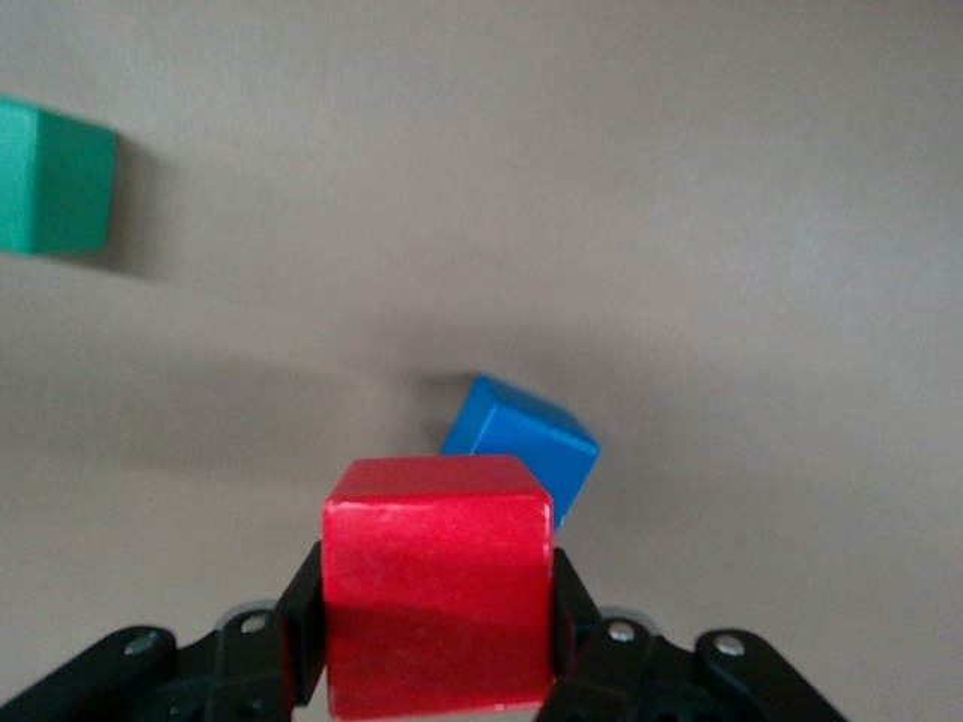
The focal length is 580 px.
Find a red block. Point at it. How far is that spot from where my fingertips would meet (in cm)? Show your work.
Where the fingertips would meet: pixel (447, 575), depth ≈ 16.4 cm
Red block: pixel (437, 567), depth ≈ 12.4 cm
Forward = object depth − fingertip depth = 12.4 − 16.4 = -4.0 cm
Right of the fingertips ≈ 0.1 cm
Down from the fingertips ≈ -1.6 cm
Straight-line distance = √(forward² + right² + down²) = √((-4.0)² + 0.1² + (-1.6)²) = 4.3 cm
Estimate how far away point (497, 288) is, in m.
0.264
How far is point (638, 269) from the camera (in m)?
0.270
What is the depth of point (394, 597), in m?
0.124
